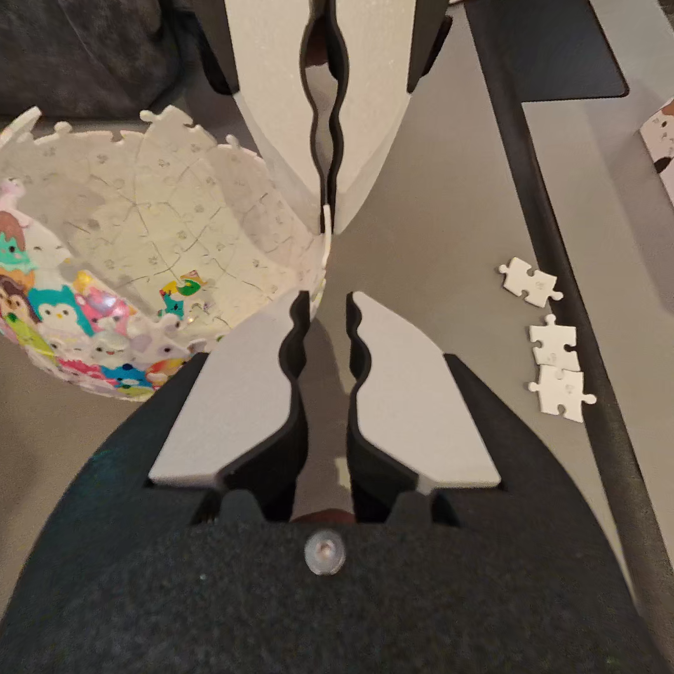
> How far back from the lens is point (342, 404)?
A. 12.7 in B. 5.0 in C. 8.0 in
C. 8.0 in
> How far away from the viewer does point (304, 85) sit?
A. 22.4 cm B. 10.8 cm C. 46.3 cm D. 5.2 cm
B. 10.8 cm
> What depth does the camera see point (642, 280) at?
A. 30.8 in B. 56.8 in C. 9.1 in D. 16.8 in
C. 9.1 in
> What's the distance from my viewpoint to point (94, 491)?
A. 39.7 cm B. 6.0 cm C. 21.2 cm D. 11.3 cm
B. 6.0 cm
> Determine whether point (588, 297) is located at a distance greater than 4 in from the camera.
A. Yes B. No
A. Yes
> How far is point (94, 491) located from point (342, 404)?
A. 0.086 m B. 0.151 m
B. 0.151 m
